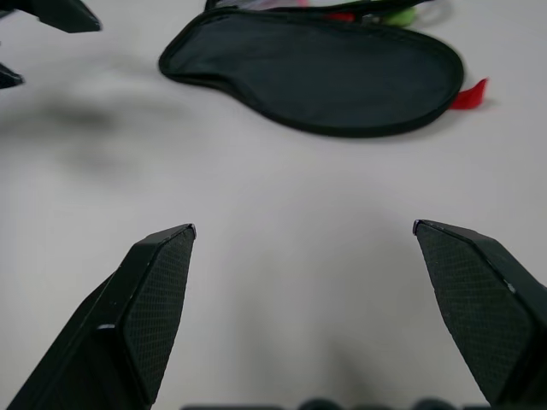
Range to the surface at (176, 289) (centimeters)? I'd say 8.5 cm.
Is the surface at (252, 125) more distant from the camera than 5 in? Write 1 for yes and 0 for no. 1
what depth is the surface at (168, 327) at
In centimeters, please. I'd say 7.8 cm.
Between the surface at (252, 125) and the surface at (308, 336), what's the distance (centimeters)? Best guess: 16.9 cm.
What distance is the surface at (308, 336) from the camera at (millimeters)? Roughly 154 mm.
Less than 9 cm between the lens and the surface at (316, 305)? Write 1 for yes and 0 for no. 0
